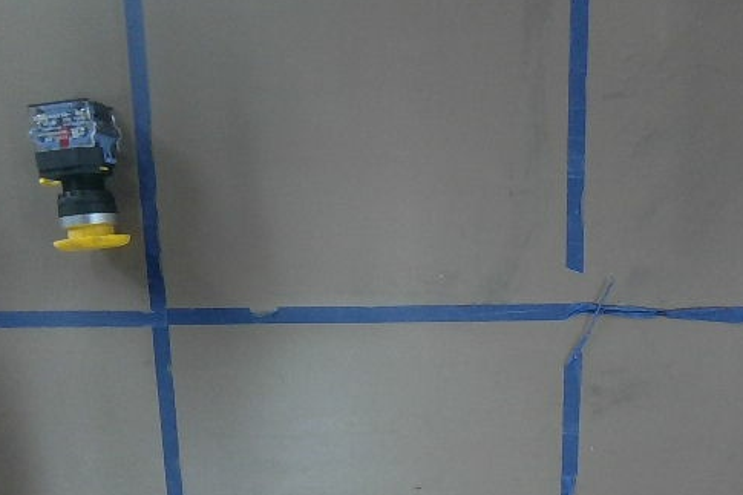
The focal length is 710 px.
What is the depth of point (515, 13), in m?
0.38
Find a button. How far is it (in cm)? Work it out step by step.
Pixel: (74, 175)
Endpoints: (71, 101), (86, 250)
Size in the image = sqrt((86 - 71)^2 + (250 - 101)^2) = 150 px
Actual size ≈ 7.7 cm
Distance from the camera = focal length * actual size / size in the image = 710 * 7.7 / 150 = 36.4 cm
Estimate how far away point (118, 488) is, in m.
0.44
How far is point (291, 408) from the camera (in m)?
0.43
